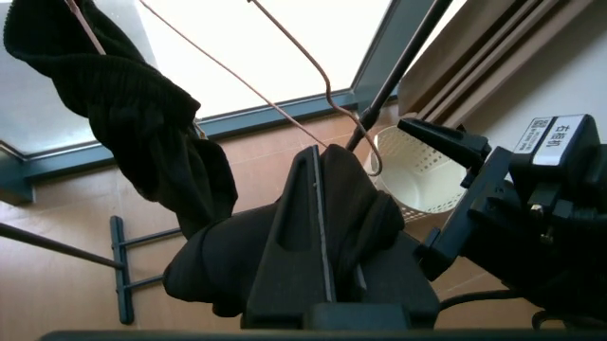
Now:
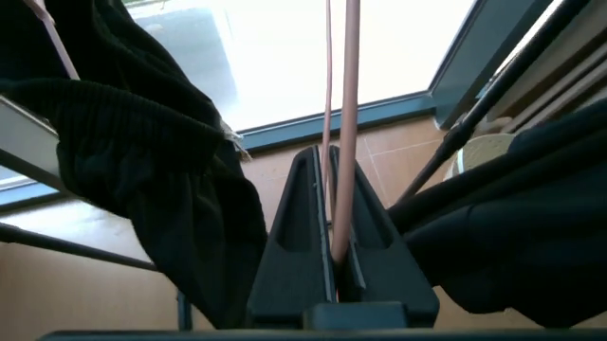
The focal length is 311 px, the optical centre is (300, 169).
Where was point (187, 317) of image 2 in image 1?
[128, 308]
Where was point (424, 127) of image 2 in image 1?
[348, 120]
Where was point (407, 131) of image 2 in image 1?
[334, 123]
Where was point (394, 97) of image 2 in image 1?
[322, 93]
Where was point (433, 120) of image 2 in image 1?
[355, 114]
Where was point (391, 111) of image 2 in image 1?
[319, 105]
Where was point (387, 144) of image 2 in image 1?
[317, 135]
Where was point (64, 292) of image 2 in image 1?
out of view
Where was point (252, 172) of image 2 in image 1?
hidden
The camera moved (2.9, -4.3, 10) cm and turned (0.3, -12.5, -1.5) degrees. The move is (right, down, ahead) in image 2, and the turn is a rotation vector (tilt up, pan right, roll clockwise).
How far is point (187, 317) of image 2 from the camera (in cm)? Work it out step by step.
Same point in image 1: (128, 308)
Lens distortion: small
With the camera's turn undone = (128, 308) rotated by (-0.3, 12.5, 1.5) degrees = (205, 294)
Disparity in y = 294 - 317 = -23 px
Pixels from centre = 294 - 169 = 125 px
Depth = (focal length * move down - pixels from centre * move ahead) / disparity = (311 * (-4.3) - 125 * 10) / (-23) = (-1337.3 - 1250) / (-23) = -2587.3 / (-23) = 112.5 cm
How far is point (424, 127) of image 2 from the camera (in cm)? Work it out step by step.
Same point in image 1: (348, 120)
Lens distortion: small
With the camera's turn undone = (348, 120) rotated by (-0.3, 12.5, 1.5) degrees = (422, 121)
Disparity in y = 121 - 127 = -6 px, too small to triangulate
Depth ≈ 141.5 cm
